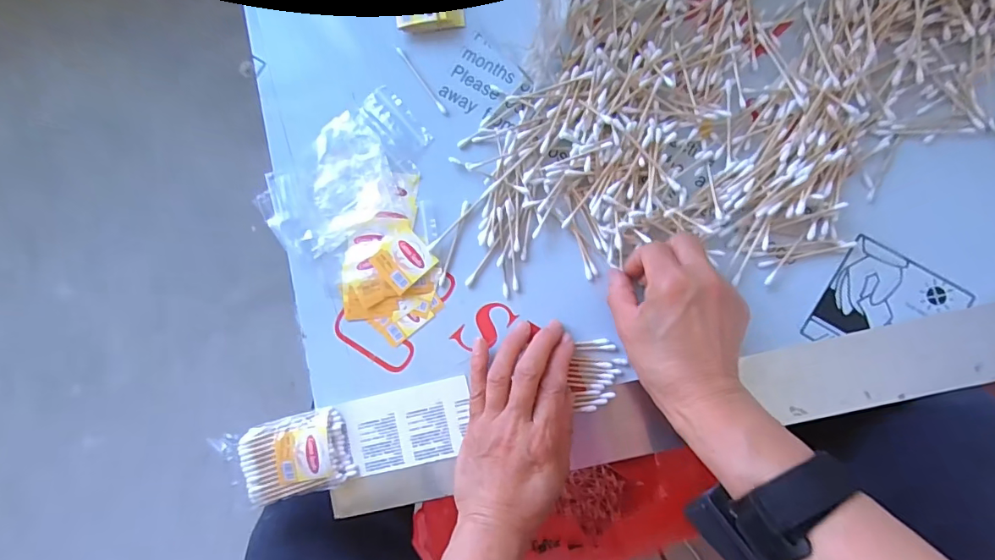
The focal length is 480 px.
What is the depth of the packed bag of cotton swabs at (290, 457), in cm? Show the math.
Opposite edges: (227, 458), (346, 425)
True span ≈ 9.7 cm
Span in the image = √((346 - 227)² + (458 - 425)²) = 123 px
Depth = focal length · true span / span in the image = 480 · 9.7 / 123 = 37.9 cm
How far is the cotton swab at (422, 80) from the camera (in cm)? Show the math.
Opposite edges: (396, 46), (447, 115)
True span ≈ 7.2 cm
Span in the image = √((447 - 396)² + (115 - 46)²) = 86 px
Depth = focal length · true span / span in the image = 480 · 7.2 / 86 = 40.2 cm
